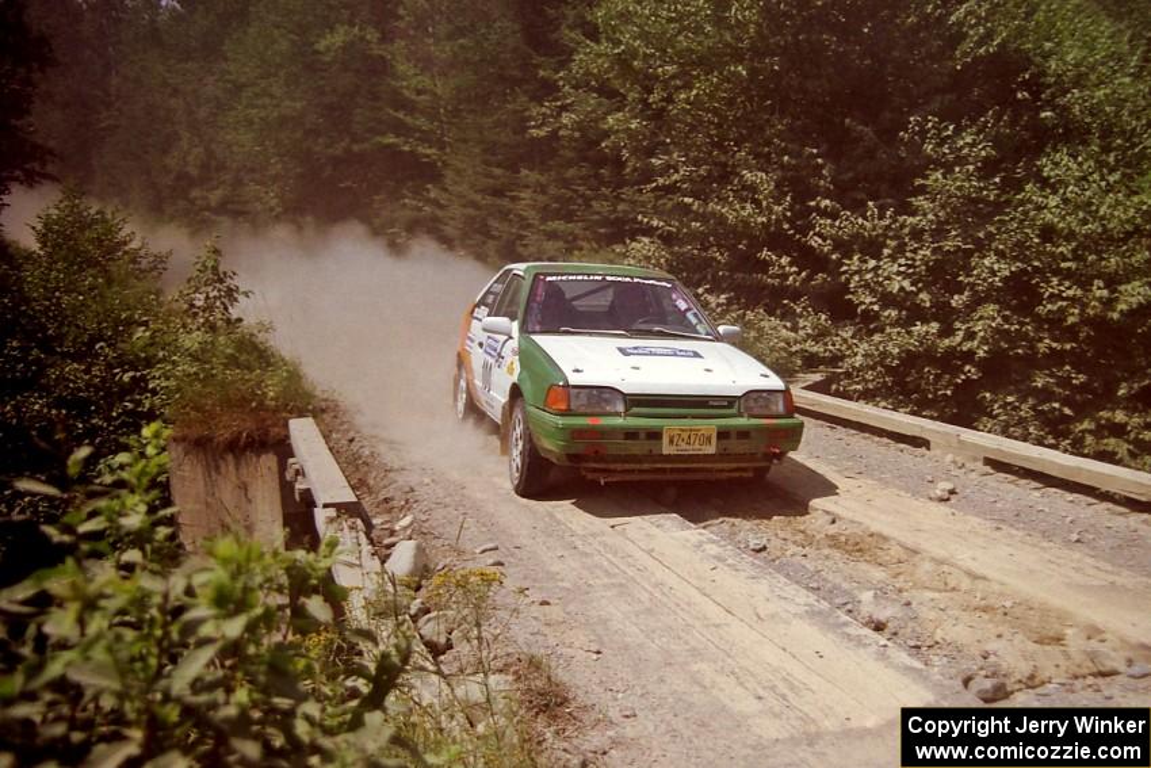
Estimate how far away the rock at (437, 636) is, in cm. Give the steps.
Endpoints: (436, 611), (436, 655)
True span ≈ 20.2 cm
Apparent span = 655 - 611 = 44 px
Focal length ≈ 810 px
Depth = focal length × true span / apparent span = 810 × 20.2 / 44 = 371.9 cm
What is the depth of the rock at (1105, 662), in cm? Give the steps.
Endpoints: (1089, 661), (1125, 661)
True span ≈ 15.5 cm
Apparent span = 1125 - 1089 = 36 px
Depth = focal length × true span / apparent span = 810 × 15.5 / 36 = 348.8 cm
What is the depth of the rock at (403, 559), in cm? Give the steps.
Endpoints: (384, 562), (428, 562)
True span ≈ 24.3 cm
Apparent span = 428 - 384 = 44 px
Depth = focal length × true span / apparent span = 810 × 24.3 / 44 = 447.3 cm
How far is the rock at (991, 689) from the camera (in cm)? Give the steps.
Endpoints: (966, 687), (1010, 692)
True span ≈ 17.6 cm
Apparent span = √((1010 - 966)² + (692 - 687)²) = 44 px
Depth = focal length × true span / apparent span = 810 × 17.6 / 44 = 324.0 cm
